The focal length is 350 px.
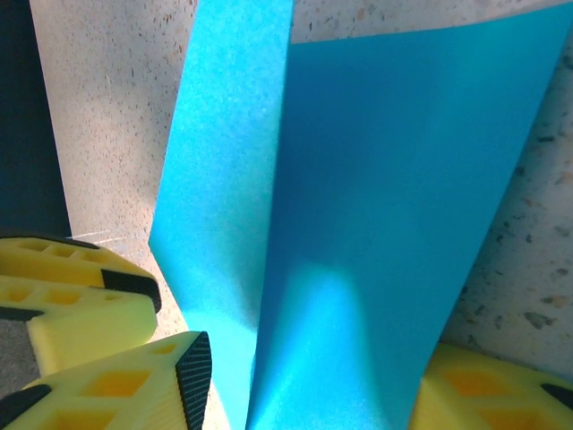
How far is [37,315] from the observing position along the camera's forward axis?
9.6cm

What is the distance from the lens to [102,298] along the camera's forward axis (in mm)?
114

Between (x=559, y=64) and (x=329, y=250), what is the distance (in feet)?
0.188

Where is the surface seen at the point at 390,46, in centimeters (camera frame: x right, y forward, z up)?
(2.3, 7.7, 3.8)

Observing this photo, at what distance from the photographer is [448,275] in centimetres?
6.7

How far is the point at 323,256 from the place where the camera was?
0.090m

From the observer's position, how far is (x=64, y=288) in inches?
4.45

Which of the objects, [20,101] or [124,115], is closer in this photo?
[124,115]

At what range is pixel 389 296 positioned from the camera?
75 millimetres

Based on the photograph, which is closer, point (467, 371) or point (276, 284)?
point (467, 371)

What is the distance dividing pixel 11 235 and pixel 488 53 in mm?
170

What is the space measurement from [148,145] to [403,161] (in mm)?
184

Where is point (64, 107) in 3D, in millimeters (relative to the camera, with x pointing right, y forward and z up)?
(-268, 417, 134)

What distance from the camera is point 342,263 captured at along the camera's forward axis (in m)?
0.085

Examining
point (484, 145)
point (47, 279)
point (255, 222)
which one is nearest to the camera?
point (484, 145)

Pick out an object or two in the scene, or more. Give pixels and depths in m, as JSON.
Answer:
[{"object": "plane", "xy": [385, 179], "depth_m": 0.078}]

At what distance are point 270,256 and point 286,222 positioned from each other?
12 mm

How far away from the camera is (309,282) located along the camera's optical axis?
0.094 m
